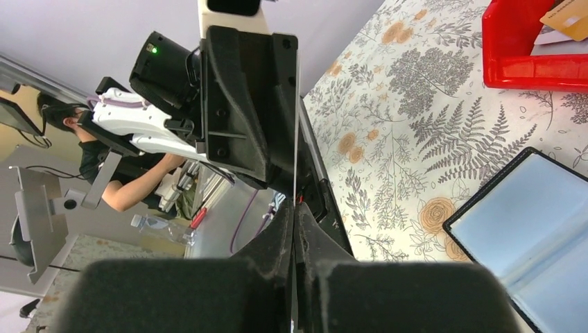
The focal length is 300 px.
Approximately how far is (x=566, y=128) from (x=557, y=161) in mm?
34

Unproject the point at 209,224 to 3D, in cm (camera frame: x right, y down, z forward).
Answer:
(-25.4, 15.7, 86.5)

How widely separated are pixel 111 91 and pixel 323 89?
1.303 ft

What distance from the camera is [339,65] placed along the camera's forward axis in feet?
2.10

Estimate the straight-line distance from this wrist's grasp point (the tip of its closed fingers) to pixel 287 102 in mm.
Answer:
93

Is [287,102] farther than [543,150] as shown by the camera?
No

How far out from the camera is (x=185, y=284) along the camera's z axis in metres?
0.03

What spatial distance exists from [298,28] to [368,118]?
31.3cm

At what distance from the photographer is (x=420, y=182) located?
342 mm

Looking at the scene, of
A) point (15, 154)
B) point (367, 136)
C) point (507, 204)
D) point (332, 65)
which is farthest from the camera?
point (15, 154)

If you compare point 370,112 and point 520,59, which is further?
point 370,112

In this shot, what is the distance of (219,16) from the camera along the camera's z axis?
22.7cm

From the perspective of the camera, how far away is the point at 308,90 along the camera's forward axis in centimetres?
74.6

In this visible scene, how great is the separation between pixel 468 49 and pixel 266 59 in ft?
0.92

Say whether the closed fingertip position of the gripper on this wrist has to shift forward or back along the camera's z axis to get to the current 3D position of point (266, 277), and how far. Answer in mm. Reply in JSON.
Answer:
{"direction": "back", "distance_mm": 107}

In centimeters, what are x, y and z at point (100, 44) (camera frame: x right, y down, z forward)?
(-41.7, -26.5, 62.8)

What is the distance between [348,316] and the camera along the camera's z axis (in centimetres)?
3.0

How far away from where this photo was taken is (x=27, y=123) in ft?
2.23

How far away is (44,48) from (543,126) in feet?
2.81

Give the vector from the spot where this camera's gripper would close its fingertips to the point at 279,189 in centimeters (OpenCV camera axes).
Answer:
(-2.9, 1.4, 35.4)

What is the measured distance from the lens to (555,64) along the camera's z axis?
0.23 m

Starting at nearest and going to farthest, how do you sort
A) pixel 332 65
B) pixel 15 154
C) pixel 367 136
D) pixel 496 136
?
pixel 496 136 < pixel 367 136 < pixel 332 65 < pixel 15 154

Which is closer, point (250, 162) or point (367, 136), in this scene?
point (250, 162)

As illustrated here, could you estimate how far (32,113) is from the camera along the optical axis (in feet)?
2.29

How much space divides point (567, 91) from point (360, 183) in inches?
9.32

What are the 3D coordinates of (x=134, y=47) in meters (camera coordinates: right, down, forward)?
(-0.351, -0.264, 0.640)

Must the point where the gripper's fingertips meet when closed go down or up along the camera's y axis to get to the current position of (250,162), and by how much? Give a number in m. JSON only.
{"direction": "up", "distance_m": 0.023}
